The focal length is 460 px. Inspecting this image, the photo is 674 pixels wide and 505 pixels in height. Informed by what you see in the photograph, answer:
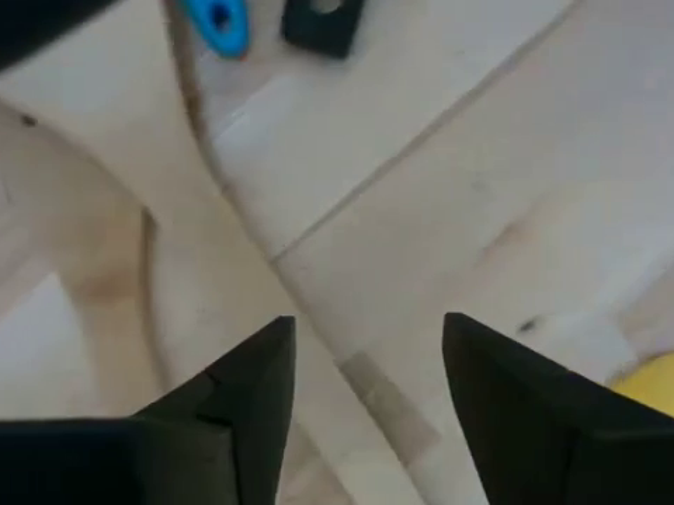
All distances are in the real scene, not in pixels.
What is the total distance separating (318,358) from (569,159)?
10.9 centimetres

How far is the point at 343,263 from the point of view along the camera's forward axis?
0.153m

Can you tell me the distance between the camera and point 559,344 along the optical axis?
0.537ft

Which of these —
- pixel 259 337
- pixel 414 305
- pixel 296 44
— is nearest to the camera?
pixel 259 337

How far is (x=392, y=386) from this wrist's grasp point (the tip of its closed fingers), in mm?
59

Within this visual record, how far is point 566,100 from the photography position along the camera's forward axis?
0.150 meters

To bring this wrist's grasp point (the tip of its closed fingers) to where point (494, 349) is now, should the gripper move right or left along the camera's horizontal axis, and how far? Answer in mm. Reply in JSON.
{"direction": "right", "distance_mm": 20}

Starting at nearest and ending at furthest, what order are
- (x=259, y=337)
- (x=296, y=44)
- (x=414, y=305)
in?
(x=259, y=337), (x=296, y=44), (x=414, y=305)

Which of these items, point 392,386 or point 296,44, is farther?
point 392,386

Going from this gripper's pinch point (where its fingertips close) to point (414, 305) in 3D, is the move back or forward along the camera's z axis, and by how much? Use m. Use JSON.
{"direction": "forward", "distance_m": 0.047}

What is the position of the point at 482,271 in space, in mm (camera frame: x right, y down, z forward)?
(50, 7, 157)

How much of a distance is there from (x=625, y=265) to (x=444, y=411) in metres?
0.083

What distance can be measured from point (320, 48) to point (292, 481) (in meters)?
0.147

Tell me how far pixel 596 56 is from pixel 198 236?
142 millimetres

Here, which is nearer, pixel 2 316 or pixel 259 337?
pixel 259 337

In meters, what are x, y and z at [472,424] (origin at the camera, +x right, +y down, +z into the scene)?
(0.027, 0.034, 0.090)

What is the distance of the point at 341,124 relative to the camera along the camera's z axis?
146 mm

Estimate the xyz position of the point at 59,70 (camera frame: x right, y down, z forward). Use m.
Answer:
(-0.076, -0.050, 0.122)

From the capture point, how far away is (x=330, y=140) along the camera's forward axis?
14.6 cm

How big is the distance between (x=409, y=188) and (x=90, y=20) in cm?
10.4

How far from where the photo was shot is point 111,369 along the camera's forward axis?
148 mm

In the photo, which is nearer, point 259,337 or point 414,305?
point 259,337

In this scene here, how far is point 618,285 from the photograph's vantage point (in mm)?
162

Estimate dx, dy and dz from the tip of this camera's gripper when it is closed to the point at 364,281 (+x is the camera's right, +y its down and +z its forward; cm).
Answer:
(0.0, -1.0, 4.5)

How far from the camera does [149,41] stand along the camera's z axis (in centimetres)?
12.4

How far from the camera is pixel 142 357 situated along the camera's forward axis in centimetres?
15.0

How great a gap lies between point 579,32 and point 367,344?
0.406ft
